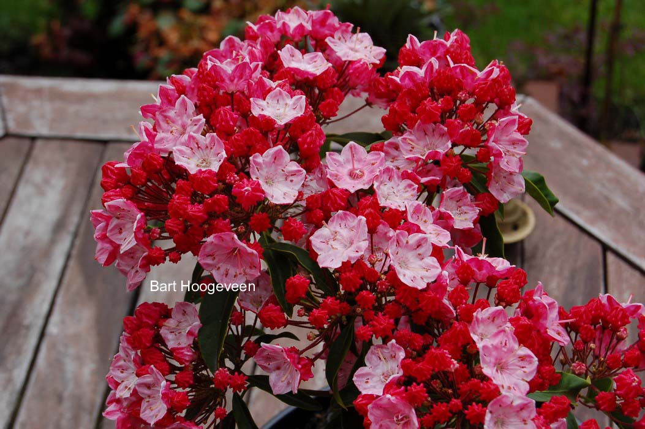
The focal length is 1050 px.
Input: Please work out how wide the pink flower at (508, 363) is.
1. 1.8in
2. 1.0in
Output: 2
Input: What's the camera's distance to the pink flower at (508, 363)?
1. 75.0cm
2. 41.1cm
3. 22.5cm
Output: 2
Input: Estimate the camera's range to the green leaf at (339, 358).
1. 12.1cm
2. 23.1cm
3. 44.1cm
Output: 3
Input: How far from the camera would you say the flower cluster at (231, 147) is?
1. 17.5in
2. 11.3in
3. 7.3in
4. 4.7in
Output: 1
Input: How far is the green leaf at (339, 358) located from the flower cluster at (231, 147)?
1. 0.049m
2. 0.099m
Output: 2
